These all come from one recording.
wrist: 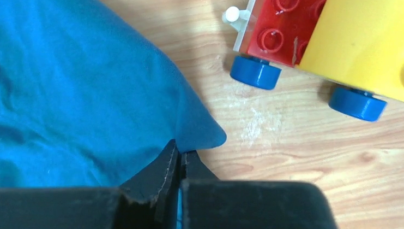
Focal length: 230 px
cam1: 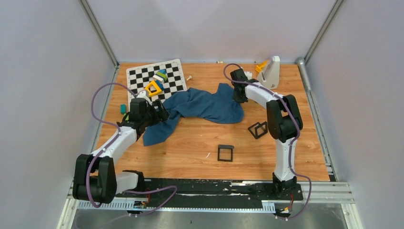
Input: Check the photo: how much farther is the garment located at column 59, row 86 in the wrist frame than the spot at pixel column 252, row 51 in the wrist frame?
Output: 42 millimetres.
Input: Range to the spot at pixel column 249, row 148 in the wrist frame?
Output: 164 millimetres.
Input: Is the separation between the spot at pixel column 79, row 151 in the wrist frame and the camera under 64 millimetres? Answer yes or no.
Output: No.
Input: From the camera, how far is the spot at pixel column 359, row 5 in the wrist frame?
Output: 68 millimetres.
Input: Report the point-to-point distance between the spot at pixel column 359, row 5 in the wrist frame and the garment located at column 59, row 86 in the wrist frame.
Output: 154 millimetres.
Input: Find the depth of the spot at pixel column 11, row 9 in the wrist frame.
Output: 131 millimetres.
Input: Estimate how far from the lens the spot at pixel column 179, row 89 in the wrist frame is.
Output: 141 millimetres.
